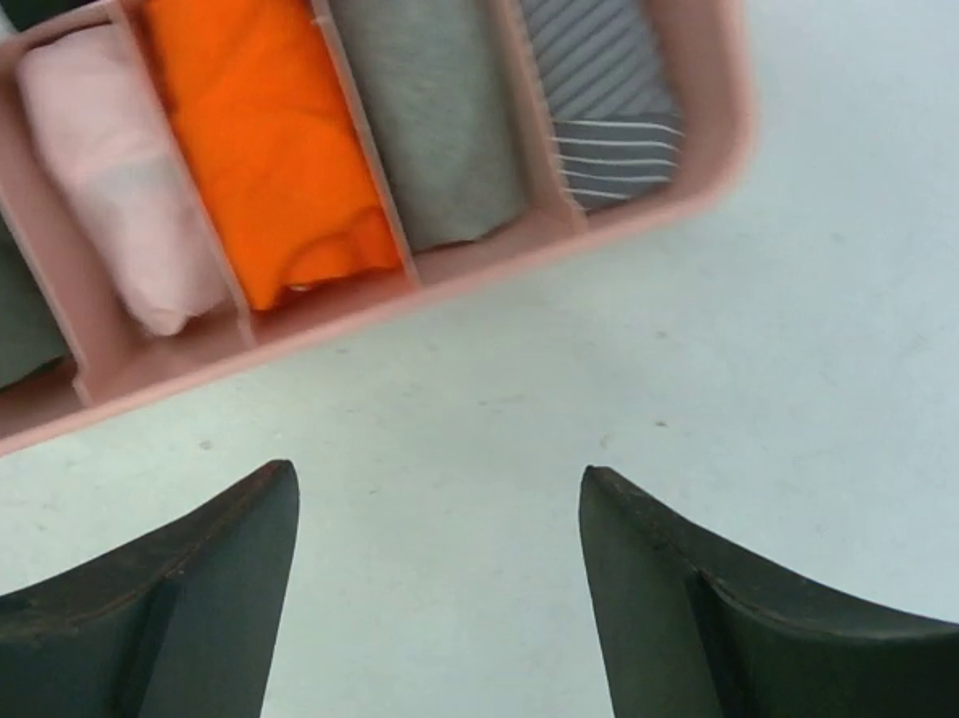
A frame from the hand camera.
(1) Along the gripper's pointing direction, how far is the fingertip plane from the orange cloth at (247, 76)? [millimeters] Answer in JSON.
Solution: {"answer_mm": 134}
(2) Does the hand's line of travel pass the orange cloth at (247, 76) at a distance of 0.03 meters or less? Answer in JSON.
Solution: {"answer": false}
